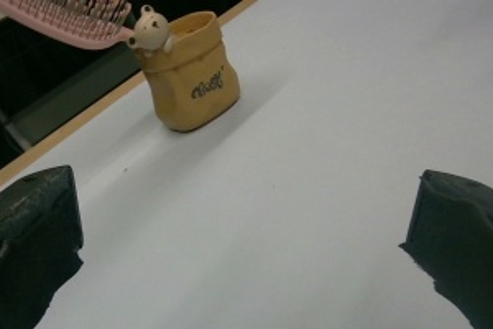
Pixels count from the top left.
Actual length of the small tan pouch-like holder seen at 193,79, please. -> It measures roughly 4.1 inches.
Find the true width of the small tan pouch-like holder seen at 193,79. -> It measures about 2.9 inches.
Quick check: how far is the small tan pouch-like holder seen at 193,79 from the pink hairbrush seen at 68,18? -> Roughly 4.0 inches.
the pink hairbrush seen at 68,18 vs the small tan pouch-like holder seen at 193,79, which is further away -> The small tan pouch-like holder is further away.
